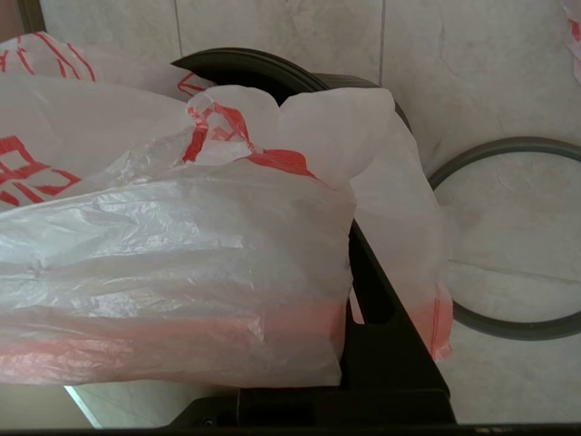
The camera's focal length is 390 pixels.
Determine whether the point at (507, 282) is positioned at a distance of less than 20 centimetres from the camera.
no
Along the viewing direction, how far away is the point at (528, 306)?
about 47.2 centimetres
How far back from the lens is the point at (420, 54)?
about 41.9 centimetres
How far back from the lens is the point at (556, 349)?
about 47.5 centimetres
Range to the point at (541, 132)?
about 40.0 centimetres
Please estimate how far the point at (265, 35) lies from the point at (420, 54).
about 20.0 centimetres
